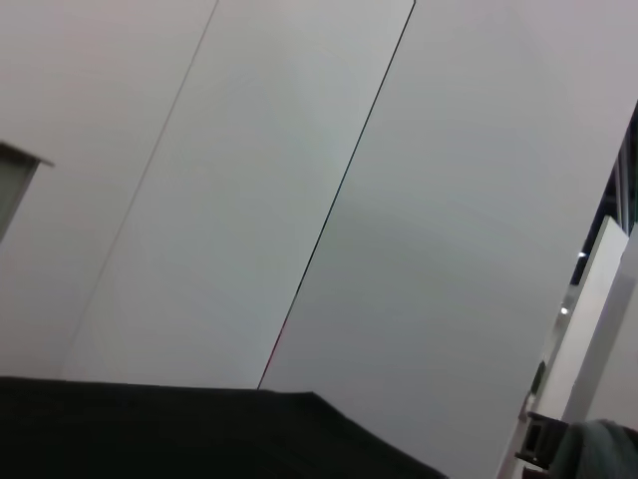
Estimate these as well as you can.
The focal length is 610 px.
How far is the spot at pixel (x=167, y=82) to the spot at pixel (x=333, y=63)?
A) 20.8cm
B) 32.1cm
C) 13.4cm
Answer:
B
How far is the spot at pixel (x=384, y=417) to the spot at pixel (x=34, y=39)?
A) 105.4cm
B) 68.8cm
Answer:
B
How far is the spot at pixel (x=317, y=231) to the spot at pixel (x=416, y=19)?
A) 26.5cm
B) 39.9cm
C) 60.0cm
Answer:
B
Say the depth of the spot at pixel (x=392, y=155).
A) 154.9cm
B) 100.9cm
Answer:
B
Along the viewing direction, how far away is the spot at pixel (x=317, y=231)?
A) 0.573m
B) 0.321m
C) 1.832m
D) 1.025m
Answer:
D
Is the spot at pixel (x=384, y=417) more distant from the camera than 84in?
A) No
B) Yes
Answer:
A
